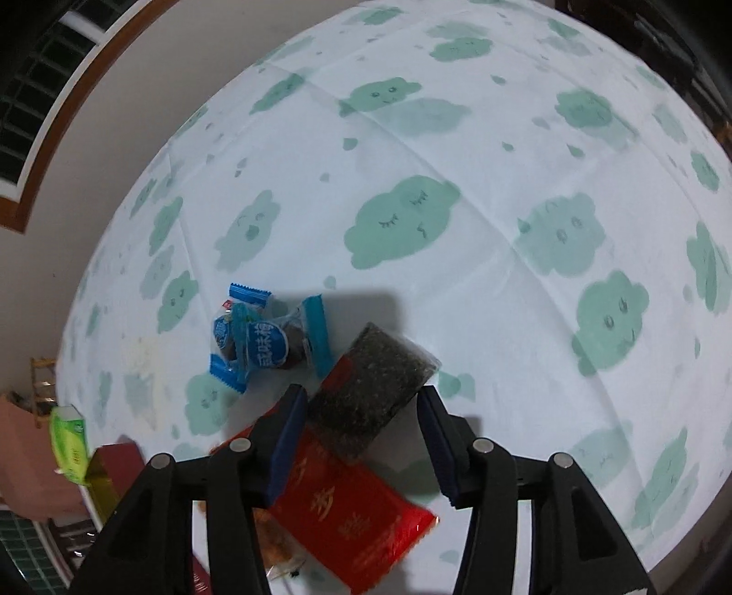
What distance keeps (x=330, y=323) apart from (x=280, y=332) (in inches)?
1.18

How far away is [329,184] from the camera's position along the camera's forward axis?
0.544 ft

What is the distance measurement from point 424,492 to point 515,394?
0.223 ft

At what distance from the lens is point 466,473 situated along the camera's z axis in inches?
2.62

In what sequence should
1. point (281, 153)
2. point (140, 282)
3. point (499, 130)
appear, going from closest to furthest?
1. point (499, 130)
2. point (281, 153)
3. point (140, 282)

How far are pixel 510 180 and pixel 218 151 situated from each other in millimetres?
257

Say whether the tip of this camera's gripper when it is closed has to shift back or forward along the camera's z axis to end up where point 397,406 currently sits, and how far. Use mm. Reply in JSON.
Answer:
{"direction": "back", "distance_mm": 21}

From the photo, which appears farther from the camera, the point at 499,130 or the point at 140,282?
the point at 140,282

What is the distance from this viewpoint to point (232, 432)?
0.164 metres

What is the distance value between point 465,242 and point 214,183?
0.215 m

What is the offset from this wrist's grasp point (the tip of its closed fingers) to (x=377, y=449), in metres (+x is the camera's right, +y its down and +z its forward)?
(0.008, 0.032, 0.004)

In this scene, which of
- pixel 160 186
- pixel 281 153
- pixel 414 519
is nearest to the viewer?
pixel 414 519

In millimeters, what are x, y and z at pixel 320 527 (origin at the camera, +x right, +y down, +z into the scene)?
(-19, 99, 104)

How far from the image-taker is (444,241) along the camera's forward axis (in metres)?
0.138

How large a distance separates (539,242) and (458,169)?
0.204ft

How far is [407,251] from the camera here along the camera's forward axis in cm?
14.3

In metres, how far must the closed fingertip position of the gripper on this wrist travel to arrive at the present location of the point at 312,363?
0.031

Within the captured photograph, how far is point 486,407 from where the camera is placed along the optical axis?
0.395 feet

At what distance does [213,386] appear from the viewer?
0.173m

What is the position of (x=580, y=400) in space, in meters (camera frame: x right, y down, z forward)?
(0.110, 0.042, 0.104)

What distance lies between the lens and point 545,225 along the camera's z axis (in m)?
0.121

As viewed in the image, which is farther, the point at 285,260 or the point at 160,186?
the point at 160,186

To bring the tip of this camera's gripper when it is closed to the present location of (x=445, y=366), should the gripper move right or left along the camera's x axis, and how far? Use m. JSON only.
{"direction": "right", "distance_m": 0.040}

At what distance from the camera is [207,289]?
0.188 meters

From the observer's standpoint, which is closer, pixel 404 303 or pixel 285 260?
pixel 404 303

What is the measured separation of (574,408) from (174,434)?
281 mm

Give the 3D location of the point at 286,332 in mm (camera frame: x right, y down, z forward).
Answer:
(-36, 8, 134)
